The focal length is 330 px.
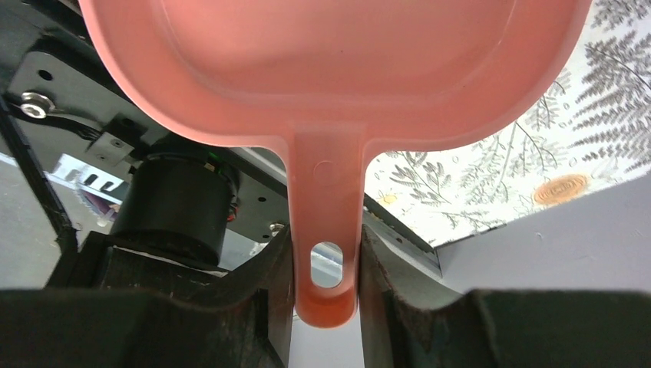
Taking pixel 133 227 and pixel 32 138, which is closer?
pixel 133 227

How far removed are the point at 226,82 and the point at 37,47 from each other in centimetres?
10.6

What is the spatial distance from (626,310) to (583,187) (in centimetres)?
29.5

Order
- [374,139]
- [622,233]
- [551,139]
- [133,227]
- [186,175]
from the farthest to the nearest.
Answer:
[622,233] > [551,139] > [186,175] > [133,227] > [374,139]

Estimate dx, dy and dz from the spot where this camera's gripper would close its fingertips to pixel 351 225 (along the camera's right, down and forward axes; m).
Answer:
(0.009, -0.005, -0.028)

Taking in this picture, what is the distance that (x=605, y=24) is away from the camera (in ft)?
0.528

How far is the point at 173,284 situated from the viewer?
0.470ft

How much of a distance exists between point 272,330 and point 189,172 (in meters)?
0.142

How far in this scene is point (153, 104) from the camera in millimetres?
105

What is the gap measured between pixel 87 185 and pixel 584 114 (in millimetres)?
345

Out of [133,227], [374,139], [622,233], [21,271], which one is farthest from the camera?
[21,271]

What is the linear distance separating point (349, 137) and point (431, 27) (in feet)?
0.166

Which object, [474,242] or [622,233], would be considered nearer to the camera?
[622,233]

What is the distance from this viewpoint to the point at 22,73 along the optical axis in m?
0.164

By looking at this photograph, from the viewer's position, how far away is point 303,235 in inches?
4.87

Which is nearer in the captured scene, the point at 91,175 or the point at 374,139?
the point at 374,139

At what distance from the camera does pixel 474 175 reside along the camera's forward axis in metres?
0.252

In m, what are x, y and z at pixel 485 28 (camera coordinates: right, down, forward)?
(0.055, -0.056, 0.116)

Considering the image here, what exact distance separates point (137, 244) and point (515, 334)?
6.60 inches

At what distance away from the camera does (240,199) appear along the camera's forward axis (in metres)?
0.255

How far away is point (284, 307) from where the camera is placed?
0.318 ft

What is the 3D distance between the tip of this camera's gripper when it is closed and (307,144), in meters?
0.050

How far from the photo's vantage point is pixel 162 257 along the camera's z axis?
15.4 centimetres

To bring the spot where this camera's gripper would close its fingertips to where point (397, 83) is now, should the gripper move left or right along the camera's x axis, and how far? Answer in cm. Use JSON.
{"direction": "right", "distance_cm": 2.7}

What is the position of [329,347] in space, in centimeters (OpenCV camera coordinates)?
(0.2, 22.7, 46.9)

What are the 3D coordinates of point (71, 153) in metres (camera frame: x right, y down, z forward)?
(-0.164, -0.022, 0.209)

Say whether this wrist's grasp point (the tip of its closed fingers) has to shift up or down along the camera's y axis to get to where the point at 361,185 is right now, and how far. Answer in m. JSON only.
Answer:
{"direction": "up", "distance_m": 0.019}
